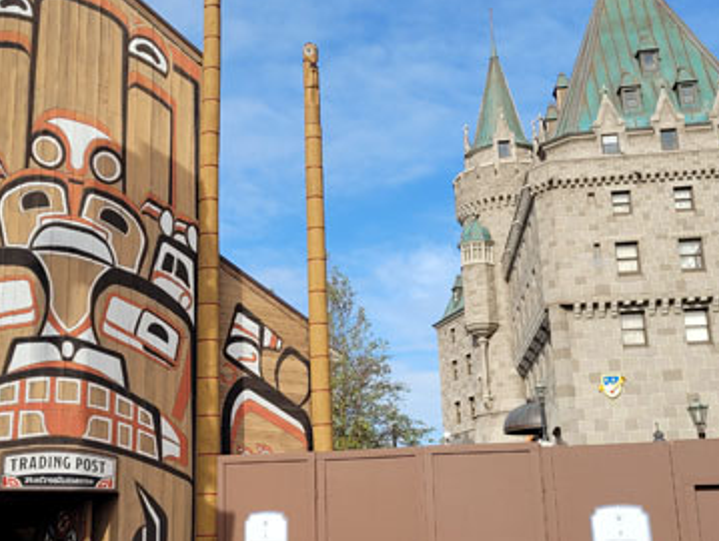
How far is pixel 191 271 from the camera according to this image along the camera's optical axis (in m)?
15.0

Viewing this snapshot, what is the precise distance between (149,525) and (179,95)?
771cm

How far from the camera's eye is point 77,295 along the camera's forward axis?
12.6 meters

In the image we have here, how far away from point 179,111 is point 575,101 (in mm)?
23302

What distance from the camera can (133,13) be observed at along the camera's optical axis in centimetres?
1493

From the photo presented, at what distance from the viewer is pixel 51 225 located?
1257cm

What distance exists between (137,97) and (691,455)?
10.5 m

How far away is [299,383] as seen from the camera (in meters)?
16.8

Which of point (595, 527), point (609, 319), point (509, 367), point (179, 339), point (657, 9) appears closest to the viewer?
point (595, 527)

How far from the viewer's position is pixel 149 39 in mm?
15107

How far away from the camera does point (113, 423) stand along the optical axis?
12584 mm

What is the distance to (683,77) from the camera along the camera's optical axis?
34.8 metres

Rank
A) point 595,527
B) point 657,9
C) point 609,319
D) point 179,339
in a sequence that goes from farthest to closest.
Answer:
point 657,9 > point 609,319 > point 179,339 > point 595,527

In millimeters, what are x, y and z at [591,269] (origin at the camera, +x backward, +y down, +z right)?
(-31354, -26, 8463)

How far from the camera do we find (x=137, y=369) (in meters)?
13.3

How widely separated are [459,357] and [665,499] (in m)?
44.9

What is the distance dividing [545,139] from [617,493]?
87.6 ft

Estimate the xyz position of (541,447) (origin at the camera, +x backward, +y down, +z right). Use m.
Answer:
(-12.45, 2.60, 2.66)

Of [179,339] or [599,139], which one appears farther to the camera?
[599,139]

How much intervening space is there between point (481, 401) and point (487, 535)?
110ft

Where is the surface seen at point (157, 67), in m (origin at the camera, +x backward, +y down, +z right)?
(-15.16, -3.66, -3.65)

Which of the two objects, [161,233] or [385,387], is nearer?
[161,233]

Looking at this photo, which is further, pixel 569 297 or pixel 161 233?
pixel 569 297
